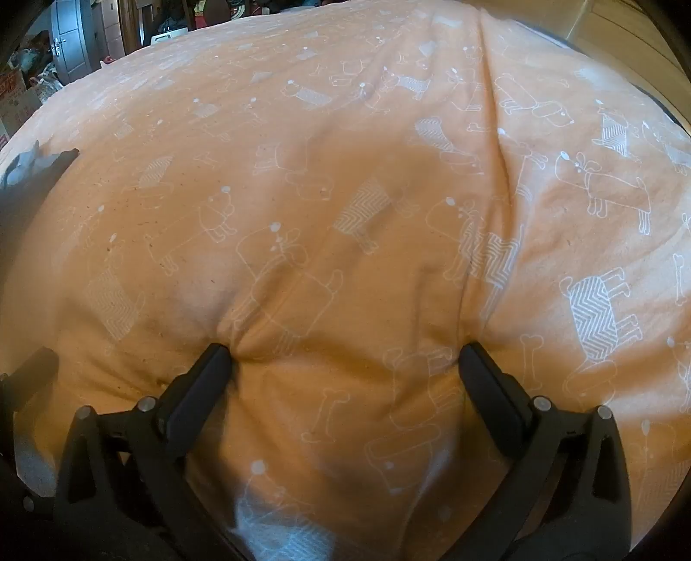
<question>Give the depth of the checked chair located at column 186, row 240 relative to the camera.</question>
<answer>I can't tell, because I don't see any checked chair.</answer>
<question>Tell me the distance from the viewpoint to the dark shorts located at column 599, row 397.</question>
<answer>I don't see the dark shorts anywhere in the frame.</answer>
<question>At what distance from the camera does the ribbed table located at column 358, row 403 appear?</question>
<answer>I'd need a view that shows the ribbed table, and this one doesn't.</answer>
